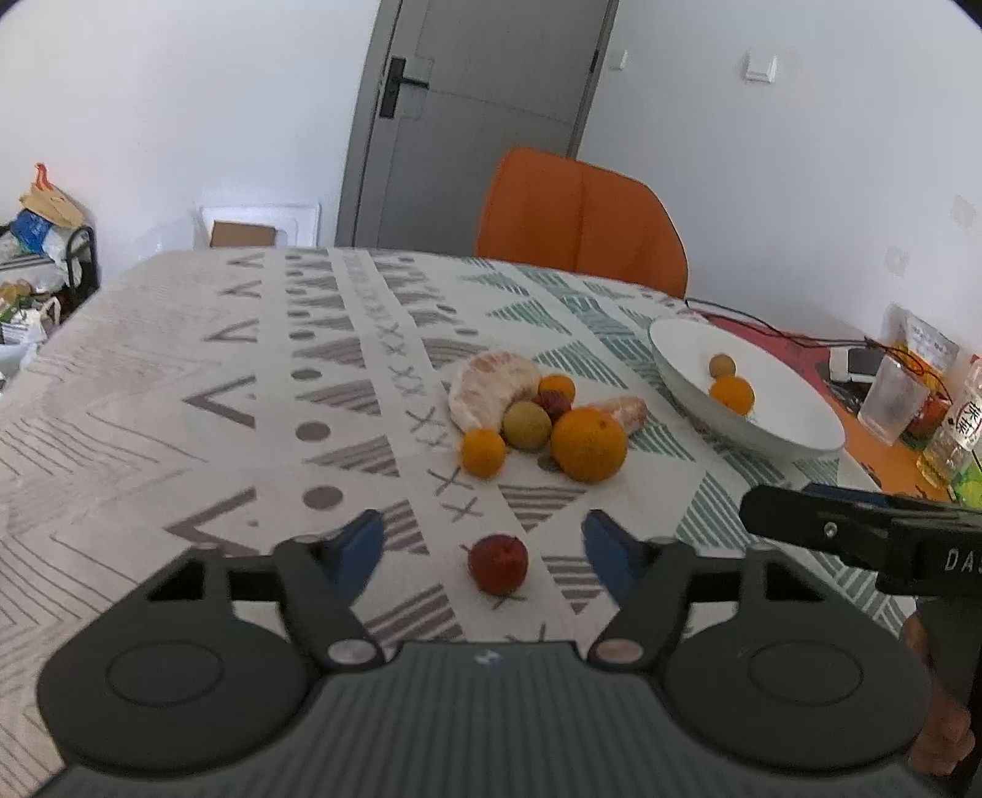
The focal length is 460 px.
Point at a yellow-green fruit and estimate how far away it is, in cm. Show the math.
Pixel: (526, 428)
Edges: (504, 415), (549, 437)
Apparent size = √((549 − 504)² + (437 − 415)²) = 50 px
Actual size ≈ 2.8 cm
Distance from the camera = focal length × actual size / apparent size = 460 × 2.8 / 50 = 25.8 cm
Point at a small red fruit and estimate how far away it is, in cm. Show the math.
Pixel: (499, 558)
Edges: (467, 565), (528, 565)
Apparent size = 528 − 467 = 61 px
Actual size ≈ 2.4 cm
Distance from the camera = focal length × actual size / apparent size = 460 × 2.4 / 61 = 18.1 cm
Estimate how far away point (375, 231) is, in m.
1.59
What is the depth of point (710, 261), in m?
1.09
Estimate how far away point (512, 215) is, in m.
0.72
